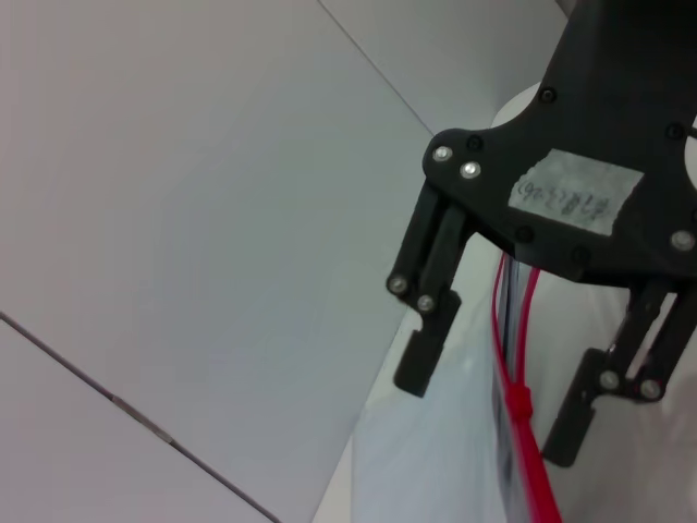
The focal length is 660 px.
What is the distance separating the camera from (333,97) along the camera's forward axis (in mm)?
548

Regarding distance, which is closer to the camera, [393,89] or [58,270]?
[58,270]

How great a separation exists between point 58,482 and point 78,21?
0.910ft

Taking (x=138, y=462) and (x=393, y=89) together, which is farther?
(x=393, y=89)

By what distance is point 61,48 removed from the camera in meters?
0.410

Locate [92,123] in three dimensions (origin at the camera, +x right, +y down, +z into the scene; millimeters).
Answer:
(-154, -87, 413)

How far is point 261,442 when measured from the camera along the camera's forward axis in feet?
1.486

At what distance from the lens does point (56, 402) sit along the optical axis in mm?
378

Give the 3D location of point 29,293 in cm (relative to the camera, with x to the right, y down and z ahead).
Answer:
(-17.5, 1.6, 37.6)

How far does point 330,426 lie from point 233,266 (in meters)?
0.140

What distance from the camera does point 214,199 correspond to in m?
0.459

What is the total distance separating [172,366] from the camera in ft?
1.386

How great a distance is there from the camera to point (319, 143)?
53.1 cm

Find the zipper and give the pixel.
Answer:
(523,418)

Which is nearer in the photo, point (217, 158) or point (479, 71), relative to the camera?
point (217, 158)

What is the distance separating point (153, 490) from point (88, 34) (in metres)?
0.285

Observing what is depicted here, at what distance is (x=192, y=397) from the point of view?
1.401 feet

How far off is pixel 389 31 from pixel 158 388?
377mm
